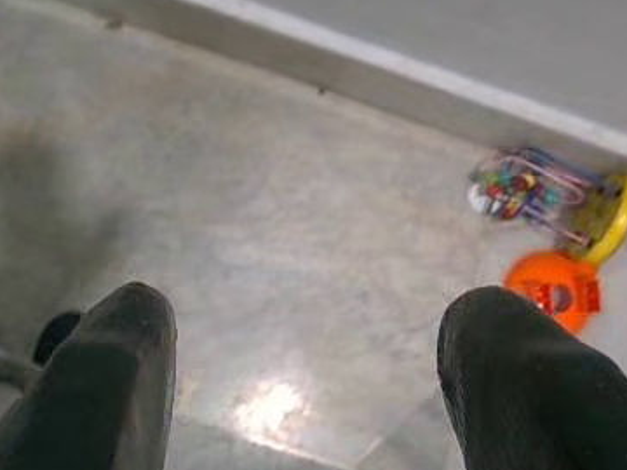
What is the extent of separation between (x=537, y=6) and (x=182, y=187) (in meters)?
0.33

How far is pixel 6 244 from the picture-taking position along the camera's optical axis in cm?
61.4

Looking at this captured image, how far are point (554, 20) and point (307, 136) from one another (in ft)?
0.82

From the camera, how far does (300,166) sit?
67.1cm

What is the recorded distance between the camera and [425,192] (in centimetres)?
69.2

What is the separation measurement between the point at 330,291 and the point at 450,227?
0.13 m

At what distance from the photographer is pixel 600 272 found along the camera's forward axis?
720 mm

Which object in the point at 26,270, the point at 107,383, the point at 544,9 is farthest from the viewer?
the point at 26,270

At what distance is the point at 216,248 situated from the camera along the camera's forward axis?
2.134 ft

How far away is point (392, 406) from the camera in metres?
0.67

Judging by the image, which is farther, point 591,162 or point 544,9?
point 591,162

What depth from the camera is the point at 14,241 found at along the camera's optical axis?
0.62m

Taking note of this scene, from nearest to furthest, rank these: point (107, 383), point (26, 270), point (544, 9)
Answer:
point (107, 383)
point (544, 9)
point (26, 270)

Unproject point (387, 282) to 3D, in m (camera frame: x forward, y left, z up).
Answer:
(0.678, -0.069, -0.047)

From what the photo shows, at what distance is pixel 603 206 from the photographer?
0.67 meters

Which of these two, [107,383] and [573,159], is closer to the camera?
[107,383]

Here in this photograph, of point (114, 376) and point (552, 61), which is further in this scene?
point (552, 61)

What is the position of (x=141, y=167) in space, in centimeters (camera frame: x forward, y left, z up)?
(64.4, 16.0, 6.1)

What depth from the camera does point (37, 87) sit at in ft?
2.08

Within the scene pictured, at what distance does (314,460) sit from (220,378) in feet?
0.39

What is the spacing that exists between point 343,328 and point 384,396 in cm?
7.5

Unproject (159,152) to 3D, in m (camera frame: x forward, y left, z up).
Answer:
(0.648, 0.144, 0.076)

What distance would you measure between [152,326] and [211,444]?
1.922 ft
